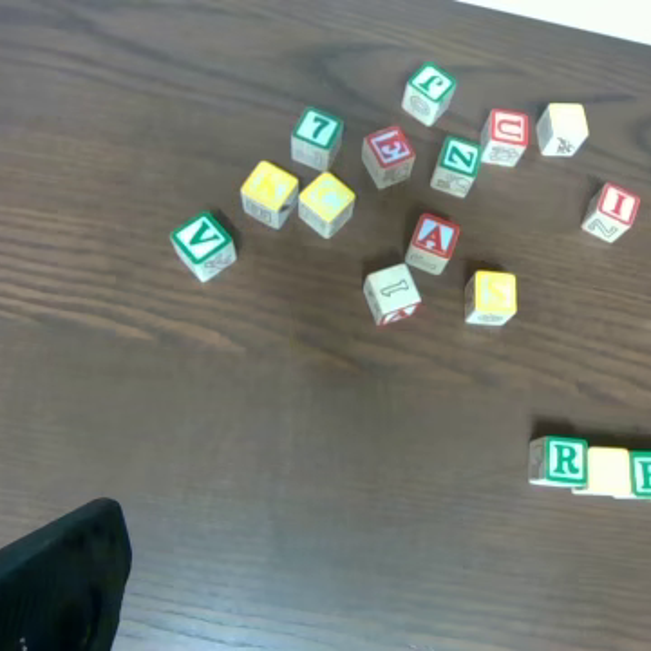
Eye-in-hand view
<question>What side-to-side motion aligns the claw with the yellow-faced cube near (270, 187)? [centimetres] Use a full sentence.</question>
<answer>Measured sideways from the fingers, the position of the yellow-faced cube near (270, 187) is 9.7 cm left.</answer>
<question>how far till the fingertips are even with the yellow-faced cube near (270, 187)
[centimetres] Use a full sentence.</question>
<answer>Only counting the approach direction, the yellow-faced cube near (270, 187) is forward of the fingertip plane by 33.9 cm.</answer>
